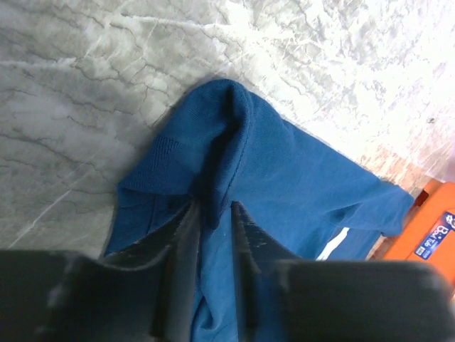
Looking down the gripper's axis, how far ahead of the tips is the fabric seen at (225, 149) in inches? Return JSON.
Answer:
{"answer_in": 0.7}
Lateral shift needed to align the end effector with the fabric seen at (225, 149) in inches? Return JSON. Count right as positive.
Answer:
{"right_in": 0.2}
